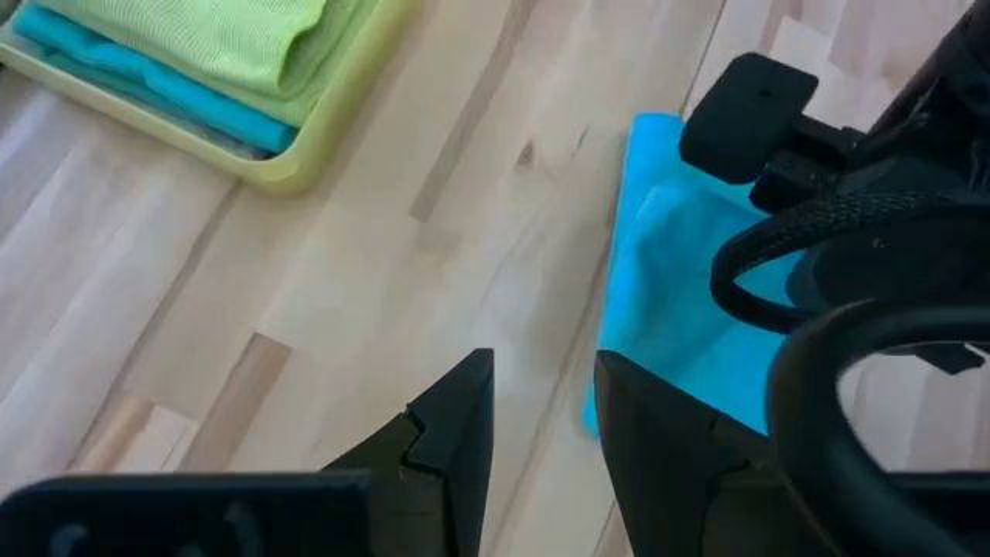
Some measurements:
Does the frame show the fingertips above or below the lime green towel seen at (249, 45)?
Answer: The fingertips appear below the lime green towel seen at (249, 45) in the frame.
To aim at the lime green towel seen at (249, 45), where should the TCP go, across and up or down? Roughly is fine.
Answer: Slide 13 cm to the left and 8 cm up.
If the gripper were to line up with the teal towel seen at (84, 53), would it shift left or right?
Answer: Left, no doubt.
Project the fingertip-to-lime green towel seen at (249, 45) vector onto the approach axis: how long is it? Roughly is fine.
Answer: About 16 cm.
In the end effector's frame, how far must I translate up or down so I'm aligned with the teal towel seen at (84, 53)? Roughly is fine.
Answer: The gripper's vertical error to the teal towel seen at (84, 53), expressed in its own frame, is 8 cm up.
